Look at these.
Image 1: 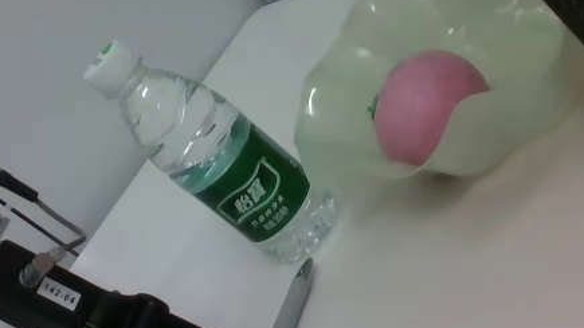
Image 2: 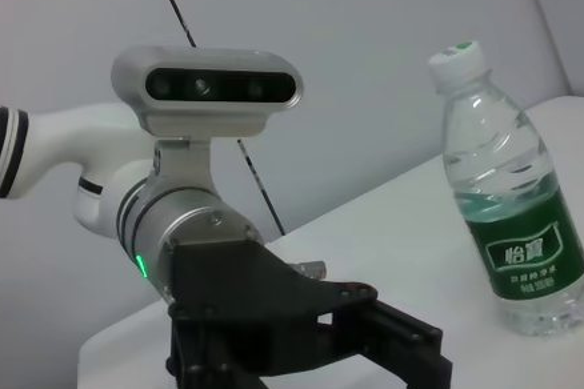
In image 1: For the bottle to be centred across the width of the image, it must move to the right.
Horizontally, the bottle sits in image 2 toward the right.
